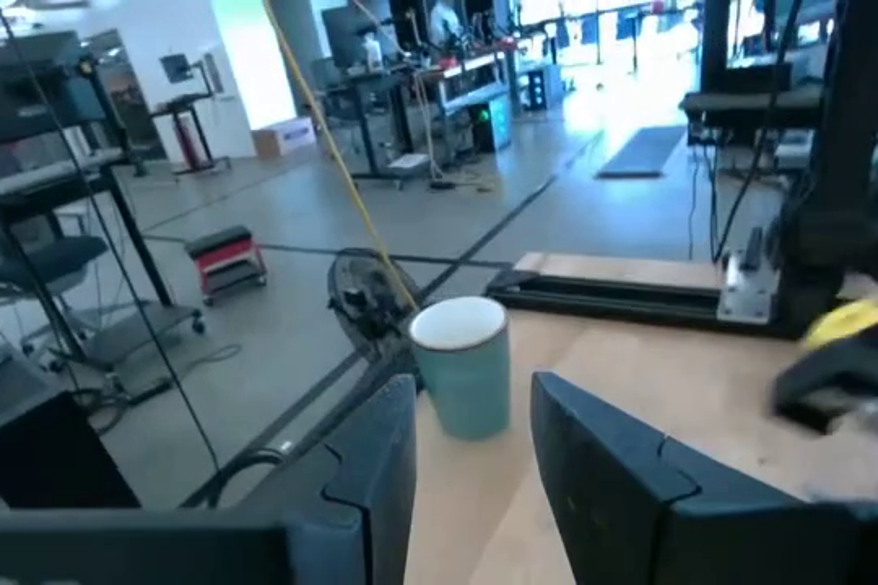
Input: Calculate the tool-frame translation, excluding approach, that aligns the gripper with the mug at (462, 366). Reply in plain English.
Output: The sideways and vertical offset from the gripper's axis to the mug at (462, 366) is 25 mm to the right and 159 mm down.
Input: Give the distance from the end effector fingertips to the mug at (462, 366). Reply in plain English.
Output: The fingertips are 357 mm from the mug at (462, 366).
